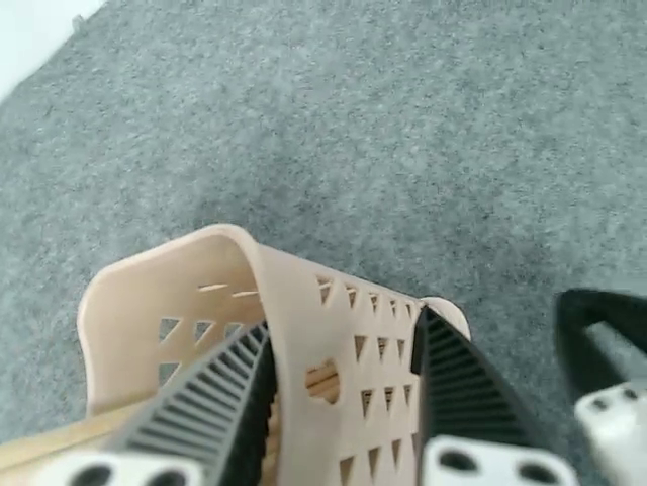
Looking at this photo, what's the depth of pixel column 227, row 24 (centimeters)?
Looks like 36.9 cm.
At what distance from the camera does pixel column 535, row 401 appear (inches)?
9.9 in, roughly.
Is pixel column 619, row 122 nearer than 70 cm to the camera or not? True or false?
True
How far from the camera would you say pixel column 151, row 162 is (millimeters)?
Close to 326 mm.
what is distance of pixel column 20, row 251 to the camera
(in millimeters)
309 mm.
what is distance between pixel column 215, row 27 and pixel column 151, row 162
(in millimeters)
approx 128 mm
